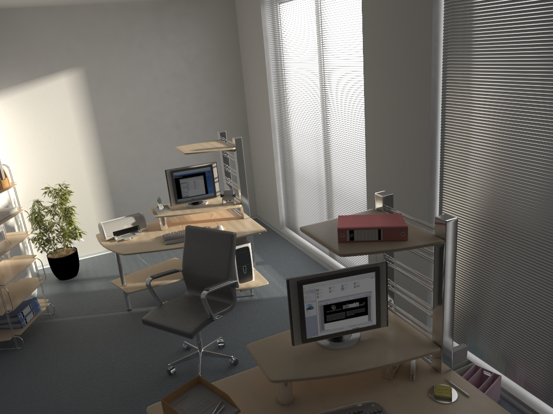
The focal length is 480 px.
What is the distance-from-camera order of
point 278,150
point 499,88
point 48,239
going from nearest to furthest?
point 499,88 → point 48,239 → point 278,150

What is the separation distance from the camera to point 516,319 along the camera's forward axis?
311 centimetres

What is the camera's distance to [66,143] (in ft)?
18.7

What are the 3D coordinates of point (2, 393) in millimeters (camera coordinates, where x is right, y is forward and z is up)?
(-2124, 3719, -1453)

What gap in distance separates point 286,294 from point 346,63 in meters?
2.28

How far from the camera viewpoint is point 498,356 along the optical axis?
3316 mm

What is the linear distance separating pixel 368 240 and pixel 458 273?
1601 mm

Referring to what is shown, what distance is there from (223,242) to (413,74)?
1862mm

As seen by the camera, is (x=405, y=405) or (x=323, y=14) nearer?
(x=405, y=405)

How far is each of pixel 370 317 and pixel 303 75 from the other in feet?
11.4

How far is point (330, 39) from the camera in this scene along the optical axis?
173 inches

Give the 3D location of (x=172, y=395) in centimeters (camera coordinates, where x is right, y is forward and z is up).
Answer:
(-50, 230, -91)

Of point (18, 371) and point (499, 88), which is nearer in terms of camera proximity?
point (499, 88)

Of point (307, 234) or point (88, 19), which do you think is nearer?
point (307, 234)

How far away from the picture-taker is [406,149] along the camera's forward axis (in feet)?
12.0

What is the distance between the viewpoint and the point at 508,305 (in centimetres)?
314

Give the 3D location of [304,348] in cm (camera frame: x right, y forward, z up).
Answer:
(14, 247, -73)

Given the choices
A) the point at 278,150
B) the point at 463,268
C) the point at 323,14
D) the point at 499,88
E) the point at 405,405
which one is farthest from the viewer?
the point at 278,150

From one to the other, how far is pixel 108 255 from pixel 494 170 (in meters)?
4.80

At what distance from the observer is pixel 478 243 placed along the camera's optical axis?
3272mm

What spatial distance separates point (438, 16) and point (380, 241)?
5.84ft

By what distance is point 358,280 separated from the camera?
7.80 feet

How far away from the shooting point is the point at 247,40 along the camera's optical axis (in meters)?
6.02
